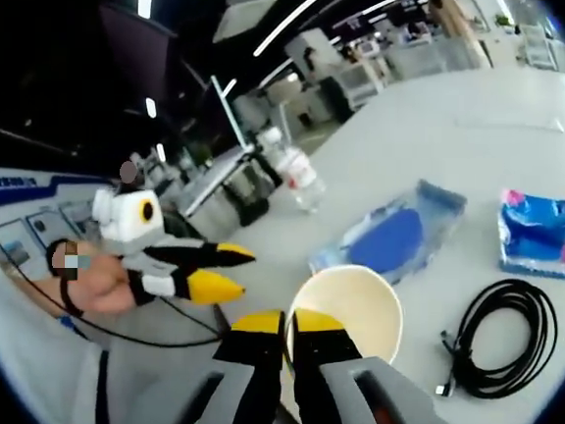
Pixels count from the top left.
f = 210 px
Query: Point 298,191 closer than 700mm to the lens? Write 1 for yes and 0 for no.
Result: 1
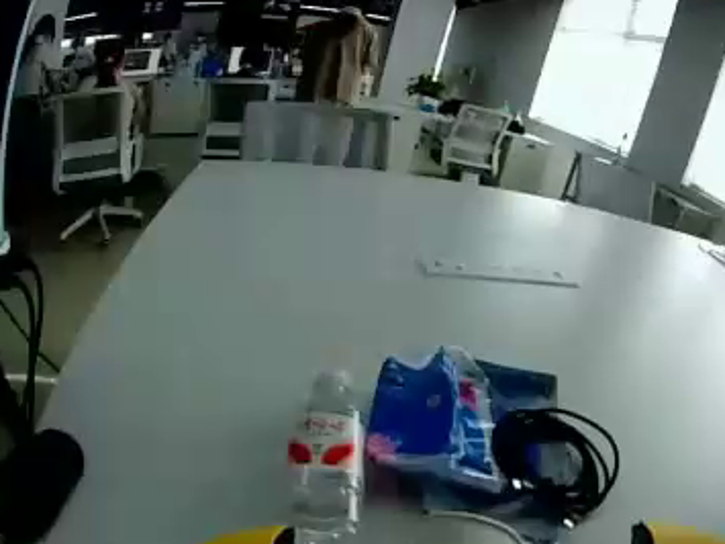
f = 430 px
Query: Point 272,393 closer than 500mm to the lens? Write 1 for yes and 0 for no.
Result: 1
